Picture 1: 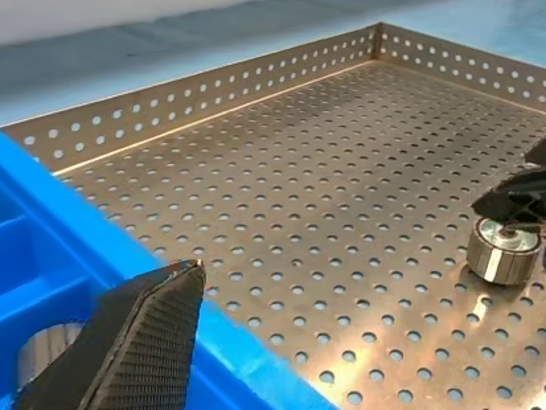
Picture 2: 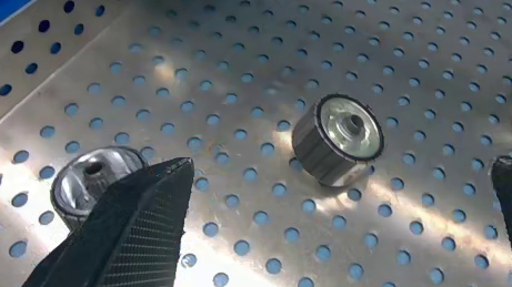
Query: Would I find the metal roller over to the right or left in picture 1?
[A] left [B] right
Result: [B]
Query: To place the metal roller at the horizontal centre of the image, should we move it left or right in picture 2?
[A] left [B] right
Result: [A]
